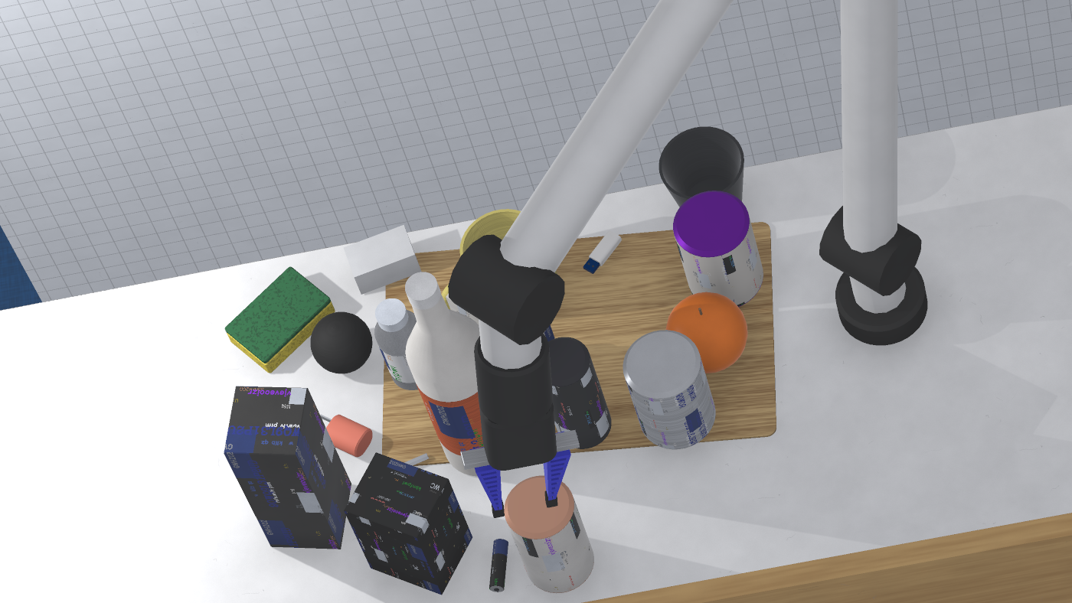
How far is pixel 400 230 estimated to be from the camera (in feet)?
14.077

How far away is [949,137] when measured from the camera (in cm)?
427.6

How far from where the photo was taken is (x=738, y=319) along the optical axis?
414.6 centimetres

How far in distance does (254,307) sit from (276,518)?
262mm

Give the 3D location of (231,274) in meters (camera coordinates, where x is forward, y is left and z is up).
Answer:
(4.344, 0.305, 0.027)

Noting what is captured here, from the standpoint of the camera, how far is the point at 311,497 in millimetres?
4073

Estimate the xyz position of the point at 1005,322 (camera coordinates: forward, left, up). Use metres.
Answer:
(4.161, -0.451, -0.020)

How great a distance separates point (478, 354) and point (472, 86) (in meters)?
1.118

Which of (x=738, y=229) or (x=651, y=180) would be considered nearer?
(x=738, y=229)

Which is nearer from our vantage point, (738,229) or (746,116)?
(738,229)

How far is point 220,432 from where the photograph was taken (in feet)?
13.955

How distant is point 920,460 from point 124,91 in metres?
1.039

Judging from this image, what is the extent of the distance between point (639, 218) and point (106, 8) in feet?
2.074

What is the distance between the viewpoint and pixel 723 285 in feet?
13.698

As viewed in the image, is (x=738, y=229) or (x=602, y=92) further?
(x=738, y=229)

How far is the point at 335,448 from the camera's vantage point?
413.4 cm

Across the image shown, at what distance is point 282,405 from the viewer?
402.8cm
